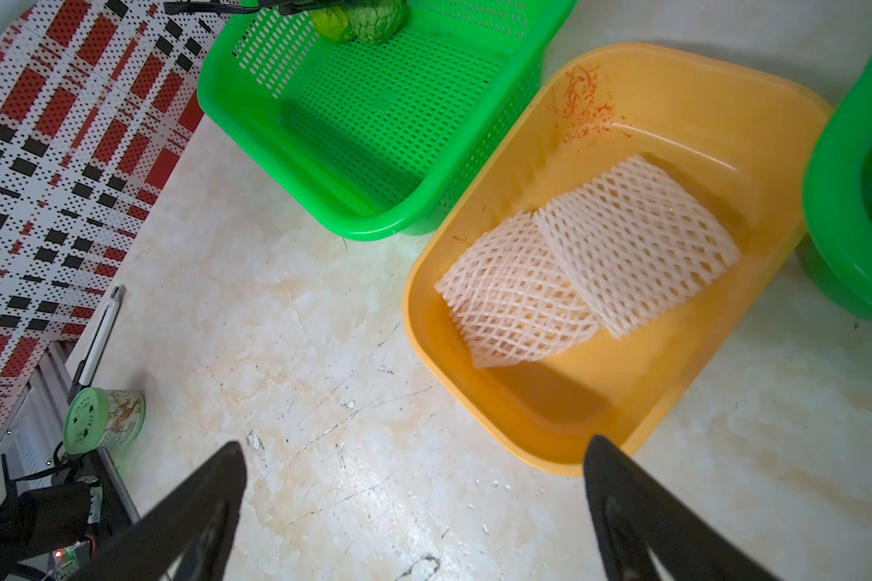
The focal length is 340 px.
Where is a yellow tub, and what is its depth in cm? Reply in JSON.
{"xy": [719, 121], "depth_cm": 22.3}
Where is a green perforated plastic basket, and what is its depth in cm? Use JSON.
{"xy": [375, 128], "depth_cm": 39.3}
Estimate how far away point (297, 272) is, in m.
0.392
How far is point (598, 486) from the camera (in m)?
0.094
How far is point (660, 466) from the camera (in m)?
0.216
